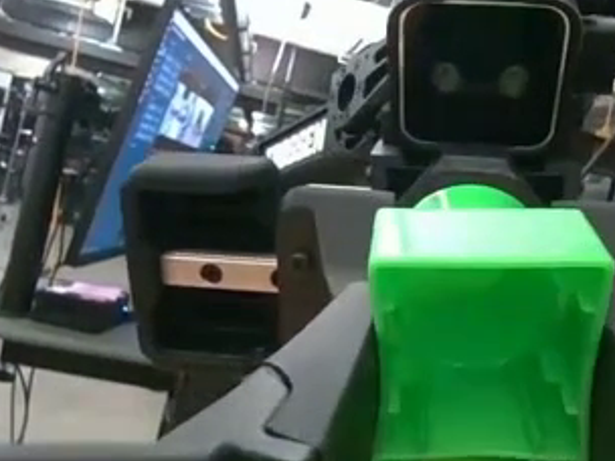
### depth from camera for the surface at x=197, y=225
It's roughly 190 mm from the lens.

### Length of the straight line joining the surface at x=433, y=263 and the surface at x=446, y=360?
Approximately 15 mm.

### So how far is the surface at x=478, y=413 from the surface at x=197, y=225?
Roughly 119 mm.

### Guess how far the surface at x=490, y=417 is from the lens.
That's 87 mm.

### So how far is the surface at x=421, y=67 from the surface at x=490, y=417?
Somewhere around 109 mm.

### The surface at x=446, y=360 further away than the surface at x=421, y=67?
No.

